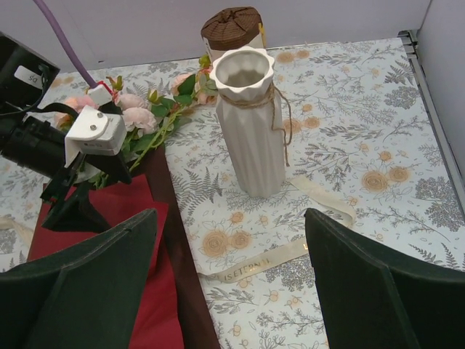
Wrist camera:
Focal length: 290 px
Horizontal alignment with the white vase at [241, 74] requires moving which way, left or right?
right

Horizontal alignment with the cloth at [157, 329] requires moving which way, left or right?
left

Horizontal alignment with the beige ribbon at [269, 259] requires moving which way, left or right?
right

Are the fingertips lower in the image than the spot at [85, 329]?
No

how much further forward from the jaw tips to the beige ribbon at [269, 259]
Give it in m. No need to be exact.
0.10

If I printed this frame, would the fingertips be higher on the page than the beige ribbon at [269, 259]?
Yes

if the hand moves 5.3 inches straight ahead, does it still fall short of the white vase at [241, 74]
Yes

